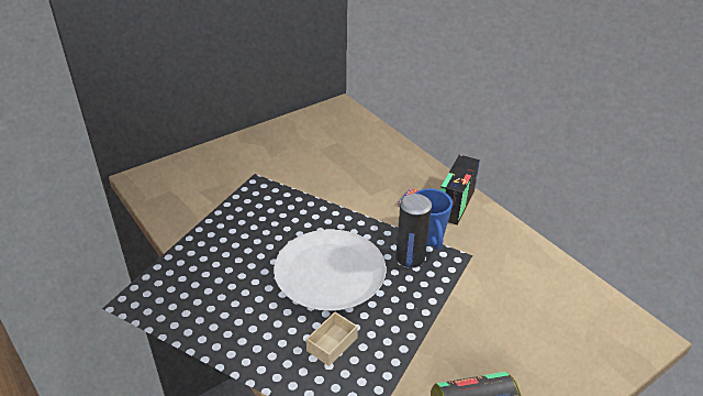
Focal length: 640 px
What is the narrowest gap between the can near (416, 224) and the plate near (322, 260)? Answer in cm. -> 3 centimeters
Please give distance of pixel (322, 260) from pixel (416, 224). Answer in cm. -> 19 centimeters
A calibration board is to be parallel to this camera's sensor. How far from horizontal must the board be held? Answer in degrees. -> 51 deg
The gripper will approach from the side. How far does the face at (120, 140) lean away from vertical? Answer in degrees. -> 0 deg
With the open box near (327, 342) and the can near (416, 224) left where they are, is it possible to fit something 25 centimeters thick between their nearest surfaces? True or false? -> False
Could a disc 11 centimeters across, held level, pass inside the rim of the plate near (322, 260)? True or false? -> True
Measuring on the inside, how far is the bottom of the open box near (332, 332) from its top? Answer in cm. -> 3 centimeters
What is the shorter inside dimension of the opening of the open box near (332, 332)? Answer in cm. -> 4 centimeters
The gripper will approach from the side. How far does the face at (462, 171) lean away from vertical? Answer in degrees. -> 90 deg
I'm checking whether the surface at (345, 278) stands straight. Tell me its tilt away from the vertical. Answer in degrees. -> 90 deg
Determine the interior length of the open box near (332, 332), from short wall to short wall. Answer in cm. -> 7 centimeters
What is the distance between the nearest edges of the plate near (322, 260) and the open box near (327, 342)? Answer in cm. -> 1 centimeter
